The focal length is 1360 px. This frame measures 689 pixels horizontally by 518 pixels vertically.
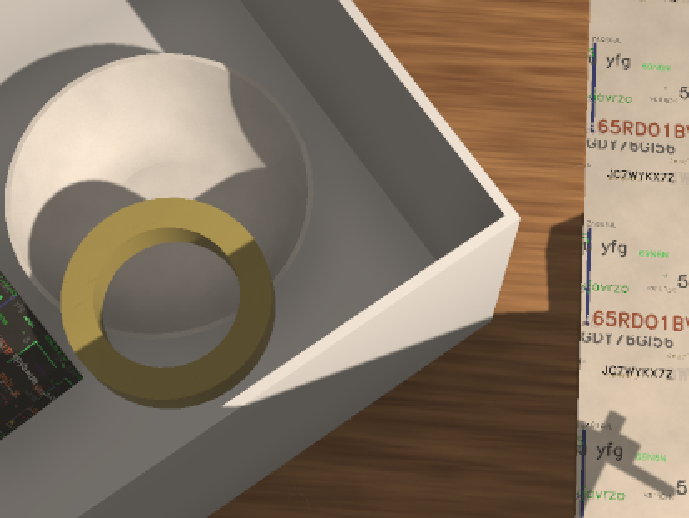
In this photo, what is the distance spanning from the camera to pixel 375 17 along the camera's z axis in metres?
0.848

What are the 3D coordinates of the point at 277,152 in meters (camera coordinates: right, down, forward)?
(-0.038, -0.061, 0.788)

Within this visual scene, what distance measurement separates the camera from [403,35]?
844 mm

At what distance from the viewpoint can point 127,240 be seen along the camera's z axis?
2.384 feet

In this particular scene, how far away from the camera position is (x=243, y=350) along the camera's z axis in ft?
2.314

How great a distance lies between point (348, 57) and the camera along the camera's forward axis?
2.312ft

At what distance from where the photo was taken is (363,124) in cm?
75.8

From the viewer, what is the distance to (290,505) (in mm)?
753

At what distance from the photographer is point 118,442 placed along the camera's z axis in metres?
0.764

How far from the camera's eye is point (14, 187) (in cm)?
76.6
